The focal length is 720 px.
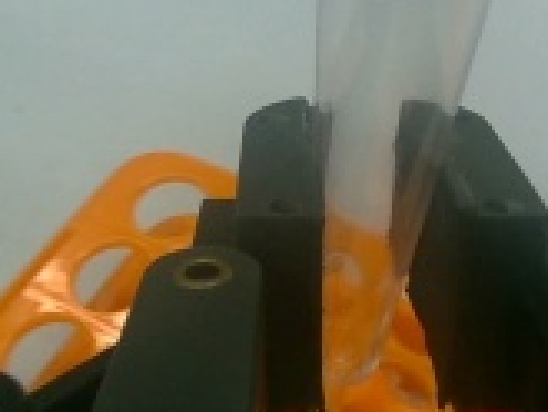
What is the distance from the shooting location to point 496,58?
27.4 cm

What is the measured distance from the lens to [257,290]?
0.231 ft

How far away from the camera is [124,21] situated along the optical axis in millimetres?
304

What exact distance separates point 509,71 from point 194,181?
147 mm

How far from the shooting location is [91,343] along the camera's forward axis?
0.506ft

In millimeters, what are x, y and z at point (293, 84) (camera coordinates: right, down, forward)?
(8, -46, 273)

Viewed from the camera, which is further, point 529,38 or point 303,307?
point 529,38

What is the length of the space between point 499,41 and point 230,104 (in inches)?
4.32

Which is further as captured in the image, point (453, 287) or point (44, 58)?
point (44, 58)

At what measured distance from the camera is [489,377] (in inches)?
3.22

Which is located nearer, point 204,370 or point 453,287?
point 204,370

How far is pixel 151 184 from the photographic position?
182 millimetres

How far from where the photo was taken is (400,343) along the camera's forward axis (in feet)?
0.478

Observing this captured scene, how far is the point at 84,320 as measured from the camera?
0.158 metres

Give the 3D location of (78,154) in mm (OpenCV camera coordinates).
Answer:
(-69, -18, 257)

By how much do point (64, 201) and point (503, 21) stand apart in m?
0.184

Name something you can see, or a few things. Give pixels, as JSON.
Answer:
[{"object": "tube", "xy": [400, 34]}]

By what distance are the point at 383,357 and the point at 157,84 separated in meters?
0.167
